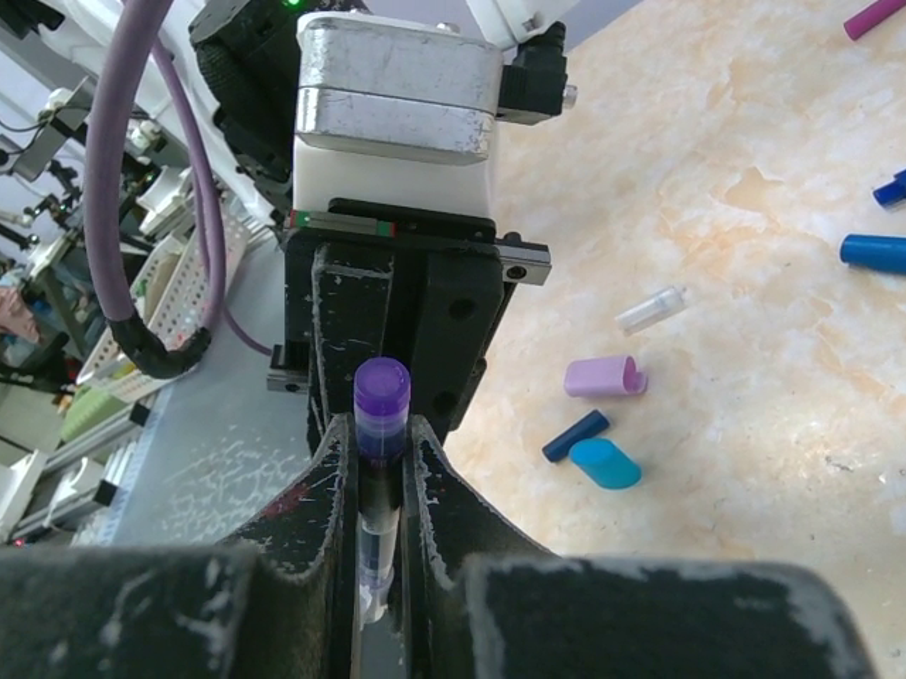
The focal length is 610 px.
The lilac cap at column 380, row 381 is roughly 1.0 cm across.
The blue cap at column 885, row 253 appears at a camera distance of 28.7 cm.
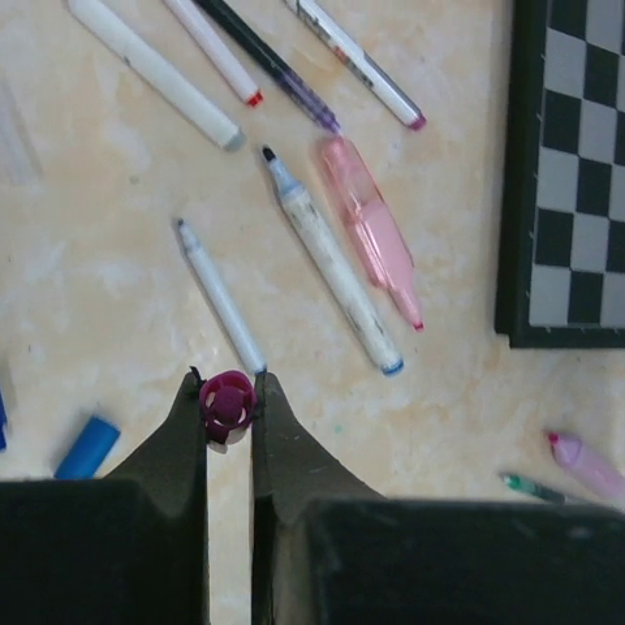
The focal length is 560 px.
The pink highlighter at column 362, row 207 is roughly 2.7 cm across.
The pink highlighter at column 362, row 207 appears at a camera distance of 29.1 cm.
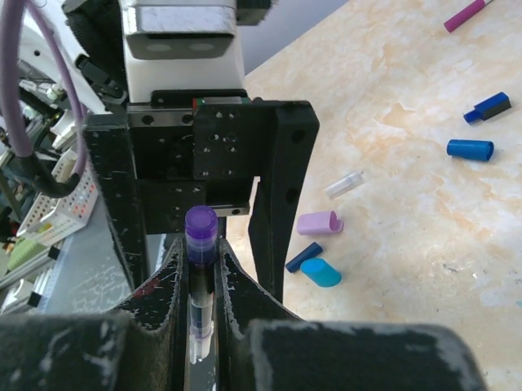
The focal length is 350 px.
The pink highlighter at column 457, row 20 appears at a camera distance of 39.5 cm.
